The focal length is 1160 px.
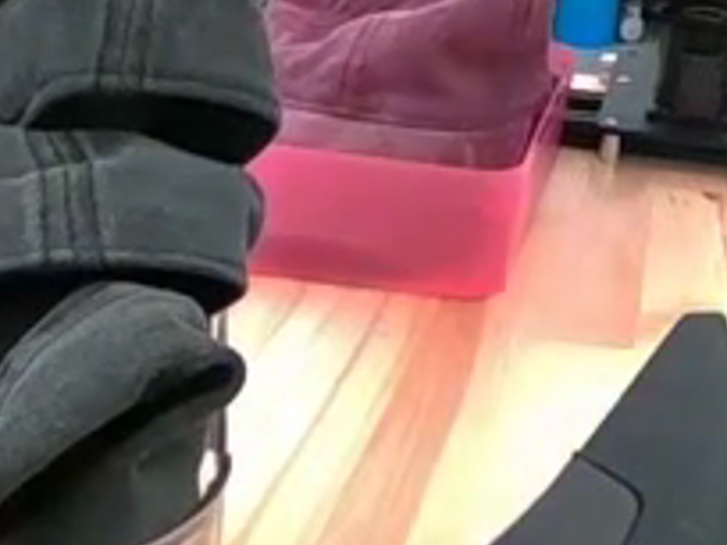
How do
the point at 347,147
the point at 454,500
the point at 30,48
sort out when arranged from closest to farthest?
1. the point at 30,48
2. the point at 454,500
3. the point at 347,147

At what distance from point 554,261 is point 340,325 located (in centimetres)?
12.7

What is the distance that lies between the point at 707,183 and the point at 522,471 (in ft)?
1.096

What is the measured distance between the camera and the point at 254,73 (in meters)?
0.283

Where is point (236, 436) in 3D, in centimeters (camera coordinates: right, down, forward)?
(-4.3, 5.9, 44.8)

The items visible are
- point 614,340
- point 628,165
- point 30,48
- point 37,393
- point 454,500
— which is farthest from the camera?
point 628,165

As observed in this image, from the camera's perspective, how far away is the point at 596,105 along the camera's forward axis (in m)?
0.786

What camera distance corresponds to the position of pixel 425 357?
50.0 centimetres

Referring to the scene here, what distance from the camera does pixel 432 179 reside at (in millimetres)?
525

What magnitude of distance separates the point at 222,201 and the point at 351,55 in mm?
357

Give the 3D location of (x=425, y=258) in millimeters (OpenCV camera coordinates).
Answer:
(30, -7, 547)

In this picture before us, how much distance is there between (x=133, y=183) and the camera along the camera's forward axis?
0.256 m

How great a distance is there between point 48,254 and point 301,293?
0.313 m

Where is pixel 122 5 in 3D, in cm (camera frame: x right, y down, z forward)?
(-5.3, -6.1, 27.5)

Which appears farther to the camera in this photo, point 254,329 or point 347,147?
point 347,147

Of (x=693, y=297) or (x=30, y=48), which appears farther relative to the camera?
(x=693, y=297)

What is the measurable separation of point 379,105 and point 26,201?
36.6 cm

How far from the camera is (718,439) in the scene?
7.5 cm

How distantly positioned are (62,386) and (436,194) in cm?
32.2

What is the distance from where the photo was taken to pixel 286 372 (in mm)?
491

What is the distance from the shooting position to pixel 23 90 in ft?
0.911

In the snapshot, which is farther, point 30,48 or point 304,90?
point 304,90

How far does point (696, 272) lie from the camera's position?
0.580 m
